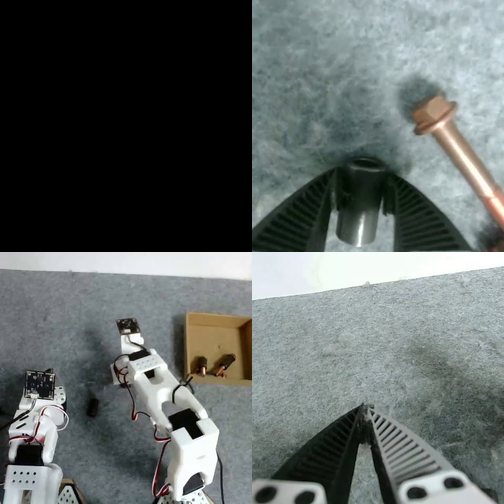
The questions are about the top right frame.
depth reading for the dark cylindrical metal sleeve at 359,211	10 cm
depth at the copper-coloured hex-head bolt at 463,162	10 cm
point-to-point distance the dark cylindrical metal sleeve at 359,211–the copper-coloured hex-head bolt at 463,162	4 cm
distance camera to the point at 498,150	10 cm
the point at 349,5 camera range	9 cm
